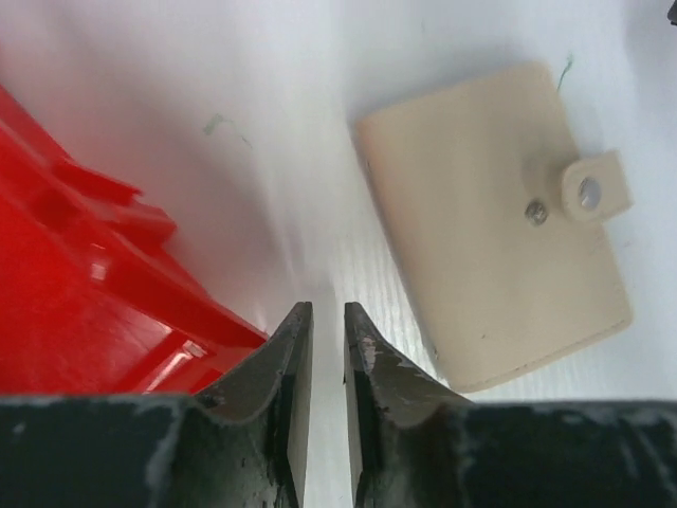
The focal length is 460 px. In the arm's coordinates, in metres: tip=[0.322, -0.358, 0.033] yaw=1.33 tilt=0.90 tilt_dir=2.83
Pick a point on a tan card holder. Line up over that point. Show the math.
Tan card holder: at (493, 200)
Spot straight below the gripper: (323, 306)
Gap right in the image ≈ 0.059 m
Gap up in the image ≈ 0.038 m
Image right, in the arm's axes = (cos(yaw), sin(yaw)) = (cos(1.33), sin(1.33)) = (0.238, 0.971)
Image up, in the arm's axes = (-sin(yaw), cos(yaw)) = (-0.971, 0.238)
Move = gap right × image right + gap up × image up = 0.059 × (0.238, 0.971) + 0.038 × (-0.971, 0.238) = (-0.023, 0.066) m
Target = tip + move = (0.322, -0.358) + (-0.023, 0.066) = (0.299, -0.292) m
Distance to move = √((-0.023)² + 0.066²) = 0.070 m
Lined up before the move (within 0.02 m)? 0.070 ≥ 0.02, so no
